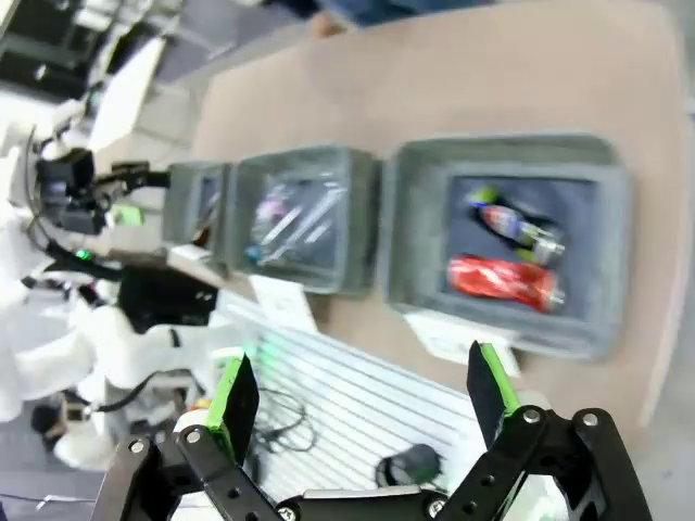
So how far away from us is the basket at (x=413, y=217) in this picture? Tell me briefly. Not visible? Then just say "none". Answer: Roughly 534 mm from the viewpoint.
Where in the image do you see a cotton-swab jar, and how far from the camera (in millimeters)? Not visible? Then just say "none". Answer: none
